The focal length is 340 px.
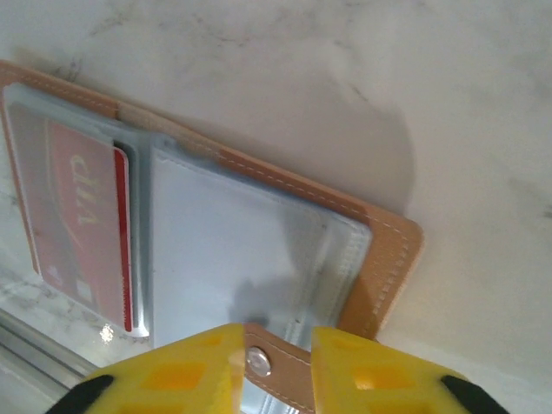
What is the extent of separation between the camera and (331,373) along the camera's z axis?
65 millimetres

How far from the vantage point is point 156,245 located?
11.5cm

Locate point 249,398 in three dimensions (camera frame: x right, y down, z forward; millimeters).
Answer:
(-10, 69, 121)

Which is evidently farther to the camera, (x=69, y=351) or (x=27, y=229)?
(x=69, y=351)

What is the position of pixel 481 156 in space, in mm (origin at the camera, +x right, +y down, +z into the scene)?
(43, -11, 72)

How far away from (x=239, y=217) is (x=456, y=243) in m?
0.055

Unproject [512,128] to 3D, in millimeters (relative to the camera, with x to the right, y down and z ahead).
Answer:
(47, -16, 68)

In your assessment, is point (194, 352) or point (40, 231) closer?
point (194, 352)

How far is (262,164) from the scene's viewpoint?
9.2 cm

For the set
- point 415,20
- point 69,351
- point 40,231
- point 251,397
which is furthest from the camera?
point 69,351

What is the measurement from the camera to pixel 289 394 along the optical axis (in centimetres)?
10.7

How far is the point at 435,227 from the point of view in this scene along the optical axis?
8.2 cm

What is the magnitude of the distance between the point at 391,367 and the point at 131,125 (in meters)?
0.099

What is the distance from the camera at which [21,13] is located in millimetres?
120

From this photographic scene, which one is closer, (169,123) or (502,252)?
(502,252)

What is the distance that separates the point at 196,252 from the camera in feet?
0.352

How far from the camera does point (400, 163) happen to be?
0.080m

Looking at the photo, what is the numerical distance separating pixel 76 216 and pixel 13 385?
0.277 metres

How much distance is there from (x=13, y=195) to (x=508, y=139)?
0.685 feet

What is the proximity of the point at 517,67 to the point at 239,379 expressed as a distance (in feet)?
0.295

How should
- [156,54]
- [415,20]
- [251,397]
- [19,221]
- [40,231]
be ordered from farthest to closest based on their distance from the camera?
1. [19,221]
2. [40,231]
3. [251,397]
4. [156,54]
5. [415,20]

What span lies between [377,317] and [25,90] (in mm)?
135

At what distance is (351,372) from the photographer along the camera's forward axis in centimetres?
6.8
